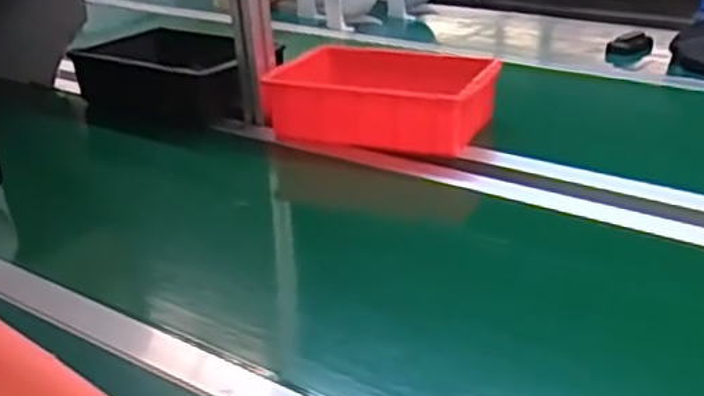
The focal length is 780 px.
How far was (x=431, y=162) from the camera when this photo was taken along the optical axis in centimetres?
104.6

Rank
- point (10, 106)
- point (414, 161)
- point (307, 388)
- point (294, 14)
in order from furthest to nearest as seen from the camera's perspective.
1. point (294, 14)
2. point (10, 106)
3. point (414, 161)
4. point (307, 388)

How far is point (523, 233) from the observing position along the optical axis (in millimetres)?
1069

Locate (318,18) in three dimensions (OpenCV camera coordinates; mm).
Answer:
(-72, -398, 1791)

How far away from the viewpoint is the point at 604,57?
4.737 feet

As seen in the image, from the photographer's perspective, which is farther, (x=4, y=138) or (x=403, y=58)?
(x=4, y=138)

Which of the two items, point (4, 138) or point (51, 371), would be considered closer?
point (51, 371)

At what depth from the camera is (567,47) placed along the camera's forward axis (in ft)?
4.878

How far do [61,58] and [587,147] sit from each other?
92.9cm

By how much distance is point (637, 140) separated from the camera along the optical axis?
141.5cm

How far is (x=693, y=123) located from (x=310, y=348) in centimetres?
79.0

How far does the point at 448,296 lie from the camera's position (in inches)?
45.72

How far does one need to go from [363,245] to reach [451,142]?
263 mm

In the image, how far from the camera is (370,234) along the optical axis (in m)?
1.188

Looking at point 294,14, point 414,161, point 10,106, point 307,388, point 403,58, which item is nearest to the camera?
point 307,388

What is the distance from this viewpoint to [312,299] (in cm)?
125.8

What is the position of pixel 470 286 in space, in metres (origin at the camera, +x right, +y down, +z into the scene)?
(0.177, 0.131, 1.140)

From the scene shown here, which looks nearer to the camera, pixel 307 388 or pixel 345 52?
pixel 307 388

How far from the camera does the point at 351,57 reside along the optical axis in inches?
47.18

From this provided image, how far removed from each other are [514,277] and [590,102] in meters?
0.473

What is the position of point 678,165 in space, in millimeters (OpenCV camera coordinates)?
(601, -60, 1410)

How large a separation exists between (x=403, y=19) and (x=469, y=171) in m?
0.806

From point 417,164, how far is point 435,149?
4.9 centimetres
